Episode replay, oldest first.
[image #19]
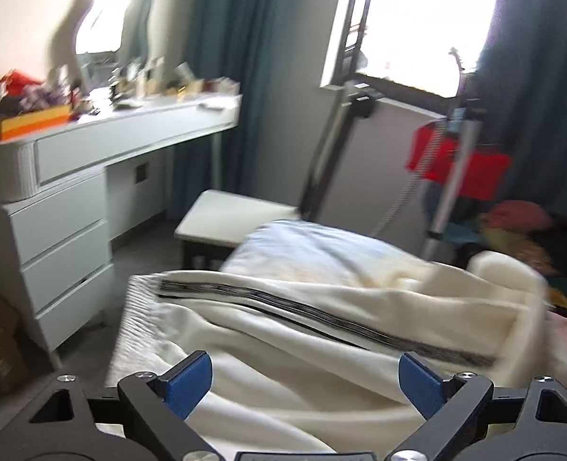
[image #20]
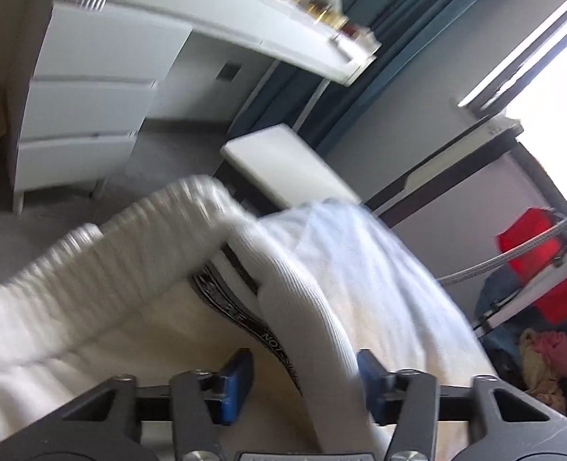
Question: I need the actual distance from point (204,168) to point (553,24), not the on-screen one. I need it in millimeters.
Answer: 1679

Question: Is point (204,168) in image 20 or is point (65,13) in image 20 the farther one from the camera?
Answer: point (204,168) in image 20

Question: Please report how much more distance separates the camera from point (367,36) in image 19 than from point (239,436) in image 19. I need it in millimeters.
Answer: 1298

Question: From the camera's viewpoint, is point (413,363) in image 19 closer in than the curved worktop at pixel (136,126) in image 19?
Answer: Yes

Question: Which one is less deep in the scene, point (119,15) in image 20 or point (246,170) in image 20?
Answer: point (119,15) in image 20

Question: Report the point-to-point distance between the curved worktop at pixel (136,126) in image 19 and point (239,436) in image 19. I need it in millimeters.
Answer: 1064

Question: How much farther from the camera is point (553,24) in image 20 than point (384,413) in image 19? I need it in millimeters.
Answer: 657

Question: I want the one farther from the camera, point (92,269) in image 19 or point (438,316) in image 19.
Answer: point (92,269) in image 19

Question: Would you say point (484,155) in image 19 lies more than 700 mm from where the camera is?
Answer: Yes

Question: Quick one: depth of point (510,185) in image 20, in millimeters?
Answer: 1193

